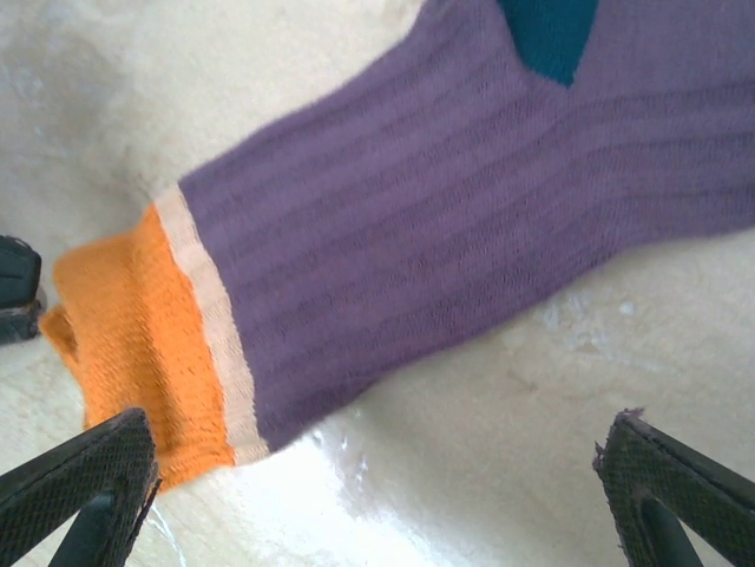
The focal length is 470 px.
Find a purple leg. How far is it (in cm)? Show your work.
Location: (448, 225)
Edge pixels: (356, 77), (477, 334)
Apparent span = sqrt((477 - 356)^2 + (334 - 77)^2) = 284 px
True span ≈ 9.2 cm
Distance from the camera = focal length * true span / apparent span = 470 * 9.2 / 284 = 15.2 cm
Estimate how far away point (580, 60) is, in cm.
13.4
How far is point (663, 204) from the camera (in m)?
0.124
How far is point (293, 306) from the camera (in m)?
0.148
